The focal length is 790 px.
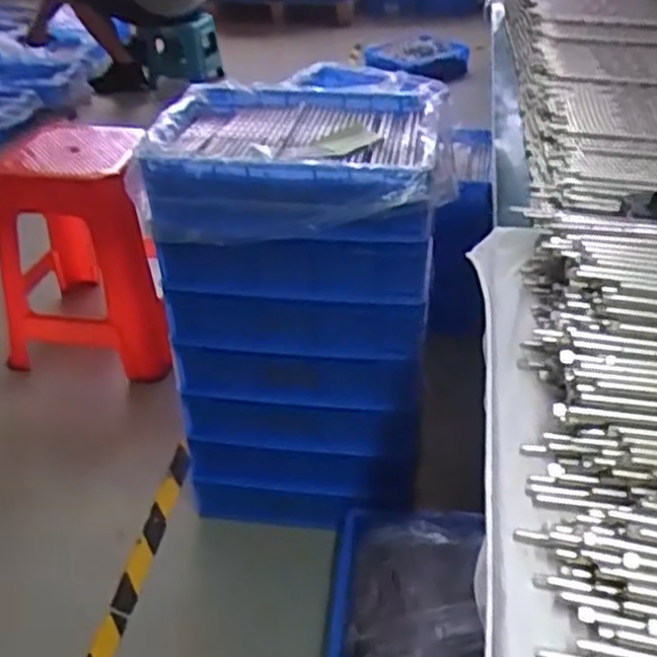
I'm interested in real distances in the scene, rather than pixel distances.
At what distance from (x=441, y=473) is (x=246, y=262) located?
65.2 cm

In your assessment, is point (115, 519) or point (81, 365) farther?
point (81, 365)

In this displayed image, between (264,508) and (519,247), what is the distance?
848 mm

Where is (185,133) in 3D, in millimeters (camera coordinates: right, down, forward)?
(-226, -307, 1243)

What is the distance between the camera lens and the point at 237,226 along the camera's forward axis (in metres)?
1.131

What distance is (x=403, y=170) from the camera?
3.448ft

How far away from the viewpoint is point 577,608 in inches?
18.21

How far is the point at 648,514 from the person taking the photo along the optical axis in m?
0.478

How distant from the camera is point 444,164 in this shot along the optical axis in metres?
1.108

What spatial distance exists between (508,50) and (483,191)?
0.315 meters

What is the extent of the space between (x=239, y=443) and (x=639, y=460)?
0.930 meters

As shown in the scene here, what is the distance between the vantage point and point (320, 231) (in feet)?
3.598

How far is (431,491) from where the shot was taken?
1567mm

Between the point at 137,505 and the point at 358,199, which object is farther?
the point at 137,505

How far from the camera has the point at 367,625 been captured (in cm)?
118.5

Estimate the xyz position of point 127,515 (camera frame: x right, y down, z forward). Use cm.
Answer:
(-38.4, 35.7, 151.6)

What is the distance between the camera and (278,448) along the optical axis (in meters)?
1.354

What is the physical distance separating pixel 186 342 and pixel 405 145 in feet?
1.508

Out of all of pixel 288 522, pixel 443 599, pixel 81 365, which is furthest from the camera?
pixel 81 365

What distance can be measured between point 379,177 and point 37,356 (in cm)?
108.9

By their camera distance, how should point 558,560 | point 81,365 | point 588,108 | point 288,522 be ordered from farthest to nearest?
point 81,365
point 288,522
point 588,108
point 558,560

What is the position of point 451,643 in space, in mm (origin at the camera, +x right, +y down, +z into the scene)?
(176, 450, 1127)
